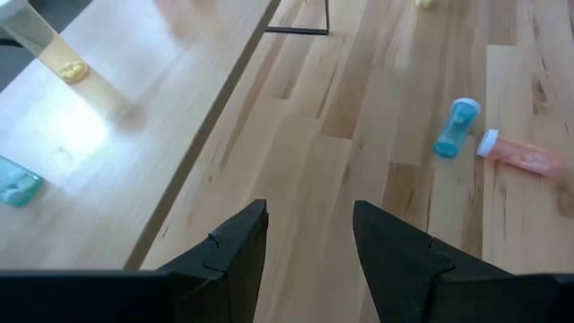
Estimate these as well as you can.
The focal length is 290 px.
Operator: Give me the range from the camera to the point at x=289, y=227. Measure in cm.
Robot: 29.3 cm
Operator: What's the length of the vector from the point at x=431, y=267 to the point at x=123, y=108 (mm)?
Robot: 213 mm
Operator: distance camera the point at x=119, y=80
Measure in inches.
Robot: 8.6 in
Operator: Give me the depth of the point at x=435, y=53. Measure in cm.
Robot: 36.8 cm
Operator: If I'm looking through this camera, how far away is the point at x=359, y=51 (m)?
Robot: 0.395 m
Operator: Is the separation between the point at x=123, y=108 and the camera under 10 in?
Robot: Yes
